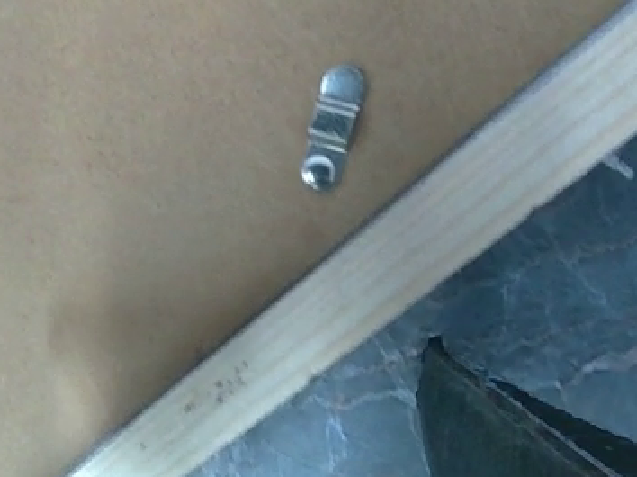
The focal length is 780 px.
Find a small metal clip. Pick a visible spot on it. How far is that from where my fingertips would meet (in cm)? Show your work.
Where the fingertips would meet: at (200, 364), depth ~ 15.0 cm
Small metal clip: at (342, 89), depth ~ 14.7 cm
Forward = object depth - fingertip depth = 14.7 - 15.0 = -0.3 cm
Right of the fingertips ~ 2.7 cm
Down from the fingertips ~ -5.2 cm
Straight-line distance = sqrt(forward**2 + right**2 + down**2) = sqrt((-0.3)**2 + 2.7**2 + (-5.2)**2) = 5.9 cm
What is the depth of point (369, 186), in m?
0.150
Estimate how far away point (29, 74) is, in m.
0.172
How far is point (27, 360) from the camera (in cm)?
17.8
